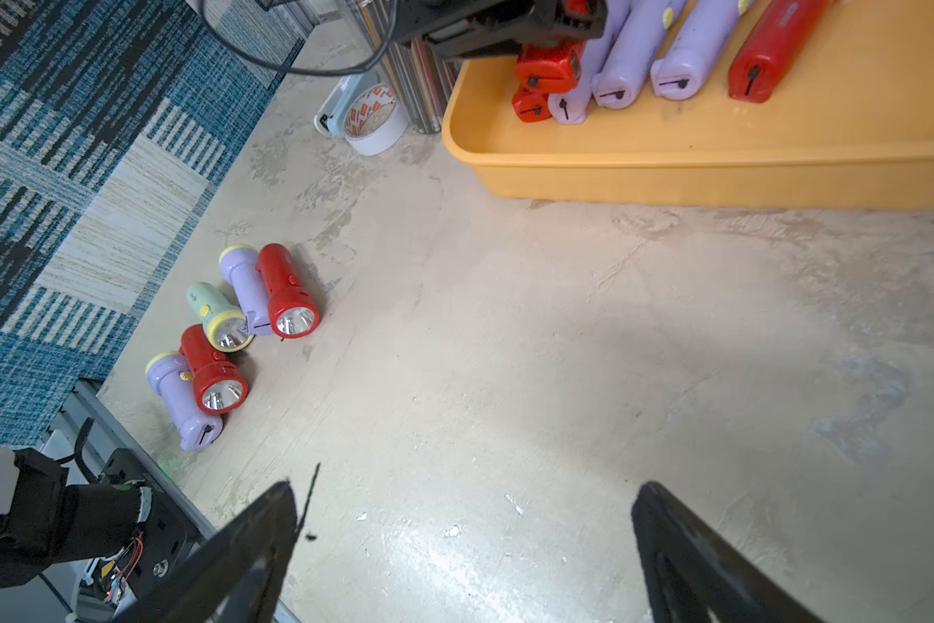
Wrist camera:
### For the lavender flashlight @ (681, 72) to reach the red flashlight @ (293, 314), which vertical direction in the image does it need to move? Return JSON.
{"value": "down"}

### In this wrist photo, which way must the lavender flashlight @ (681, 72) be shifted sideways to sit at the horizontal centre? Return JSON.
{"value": "left"}

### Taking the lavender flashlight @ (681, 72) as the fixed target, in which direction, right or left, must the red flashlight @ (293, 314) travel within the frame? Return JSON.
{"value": "right"}

